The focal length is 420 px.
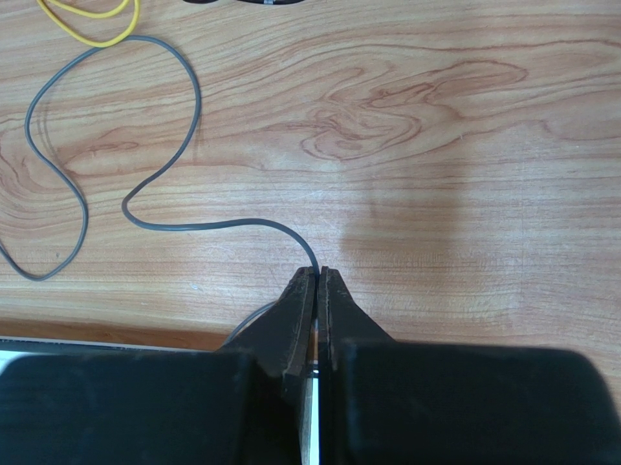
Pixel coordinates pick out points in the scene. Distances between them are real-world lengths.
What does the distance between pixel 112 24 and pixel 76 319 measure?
153 millimetres

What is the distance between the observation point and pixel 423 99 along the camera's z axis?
0.486ft

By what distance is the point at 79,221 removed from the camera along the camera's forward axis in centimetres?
21.2

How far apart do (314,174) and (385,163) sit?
2.9 cm

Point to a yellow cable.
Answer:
[92, 42]

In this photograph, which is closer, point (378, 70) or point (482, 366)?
point (482, 366)

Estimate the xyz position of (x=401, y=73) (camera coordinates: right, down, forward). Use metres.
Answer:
(0.033, -0.057, 0.148)

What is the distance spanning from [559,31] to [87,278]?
9.19 inches

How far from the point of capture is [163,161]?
0.19 meters

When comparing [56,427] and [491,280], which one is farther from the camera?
[491,280]

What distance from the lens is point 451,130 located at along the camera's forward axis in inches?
5.81

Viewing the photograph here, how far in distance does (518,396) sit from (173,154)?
17.9 centimetres

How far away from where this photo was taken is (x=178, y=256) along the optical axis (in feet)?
0.65

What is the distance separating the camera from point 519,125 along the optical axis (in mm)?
140

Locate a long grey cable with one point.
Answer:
(218, 225)

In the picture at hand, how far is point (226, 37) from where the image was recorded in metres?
0.17

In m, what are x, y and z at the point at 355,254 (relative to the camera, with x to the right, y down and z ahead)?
(0.018, 0.009, 0.170)

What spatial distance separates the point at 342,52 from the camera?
6.02 inches

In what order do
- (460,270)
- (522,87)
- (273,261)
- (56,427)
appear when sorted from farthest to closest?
1. (273,261)
2. (460,270)
3. (522,87)
4. (56,427)
